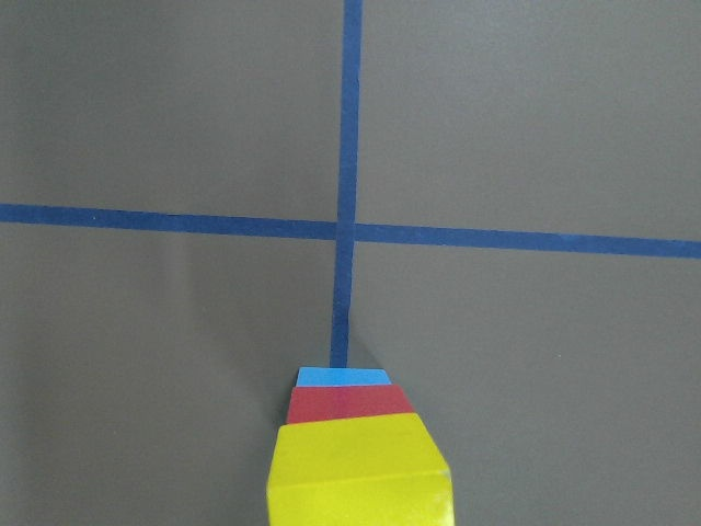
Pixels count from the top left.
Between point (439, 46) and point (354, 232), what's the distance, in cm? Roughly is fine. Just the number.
11
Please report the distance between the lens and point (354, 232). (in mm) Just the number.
286
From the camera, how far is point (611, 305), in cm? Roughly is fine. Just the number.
29
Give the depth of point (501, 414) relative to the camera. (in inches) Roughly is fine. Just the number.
12
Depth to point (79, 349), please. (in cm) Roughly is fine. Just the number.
28
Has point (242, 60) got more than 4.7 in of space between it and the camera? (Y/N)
Y.
